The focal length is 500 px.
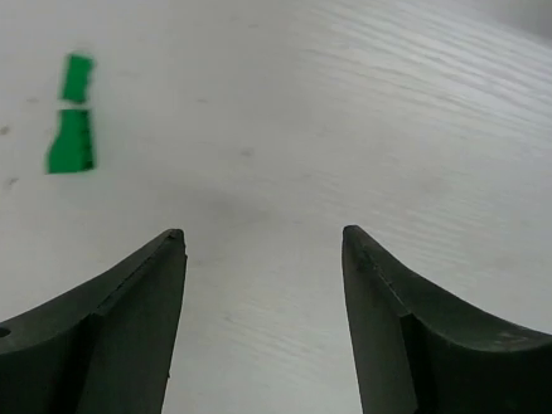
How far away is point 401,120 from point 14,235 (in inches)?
8.40

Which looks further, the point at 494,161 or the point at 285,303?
the point at 285,303

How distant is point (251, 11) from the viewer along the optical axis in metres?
0.24

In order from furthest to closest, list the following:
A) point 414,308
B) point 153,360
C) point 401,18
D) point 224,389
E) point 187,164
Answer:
point 224,389 > point 187,164 > point 401,18 > point 153,360 > point 414,308

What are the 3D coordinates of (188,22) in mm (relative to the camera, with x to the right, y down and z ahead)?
(-44, -93, 243)

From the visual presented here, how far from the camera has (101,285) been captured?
10.1 cm

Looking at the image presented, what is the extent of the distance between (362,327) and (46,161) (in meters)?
0.21

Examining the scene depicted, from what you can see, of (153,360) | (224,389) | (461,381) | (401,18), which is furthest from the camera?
(224,389)

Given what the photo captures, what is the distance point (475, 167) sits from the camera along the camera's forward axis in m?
0.25

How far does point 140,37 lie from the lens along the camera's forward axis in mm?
246

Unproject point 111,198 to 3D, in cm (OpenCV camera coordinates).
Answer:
(-8.6, -0.5, 26.2)

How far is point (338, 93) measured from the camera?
0.24 m

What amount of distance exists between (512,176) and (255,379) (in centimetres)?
17.0

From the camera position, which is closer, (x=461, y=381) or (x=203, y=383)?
(x=461, y=381)

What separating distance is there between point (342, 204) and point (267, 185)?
0.04 metres

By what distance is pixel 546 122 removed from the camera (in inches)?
9.42

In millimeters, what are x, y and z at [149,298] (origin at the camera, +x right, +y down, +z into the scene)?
(-27, 19, 107)

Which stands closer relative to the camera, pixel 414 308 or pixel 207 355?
pixel 414 308

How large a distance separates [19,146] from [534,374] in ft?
0.90

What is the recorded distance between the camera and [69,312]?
0.285 ft

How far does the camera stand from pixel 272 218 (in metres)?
0.26

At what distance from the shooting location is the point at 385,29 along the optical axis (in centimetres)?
23.7

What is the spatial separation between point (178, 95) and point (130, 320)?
6.89 inches
